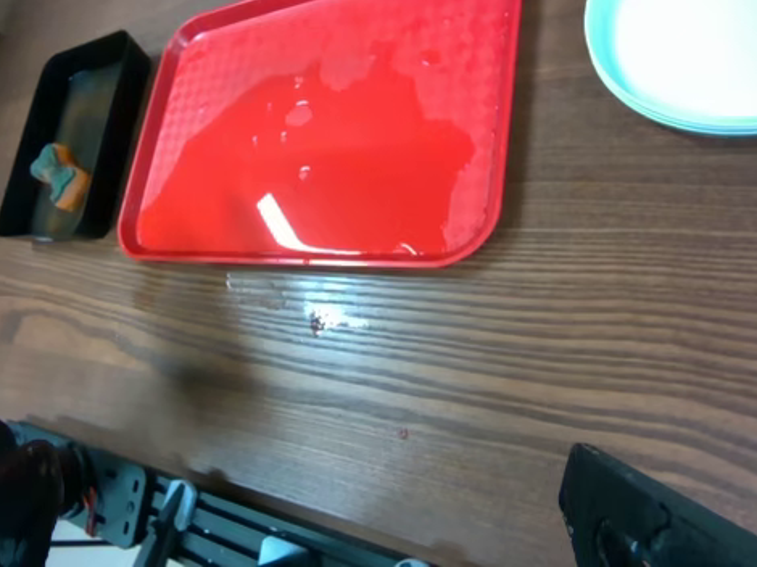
| the red tray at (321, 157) approach depth from the gripper tips (cm) | 40.2 |
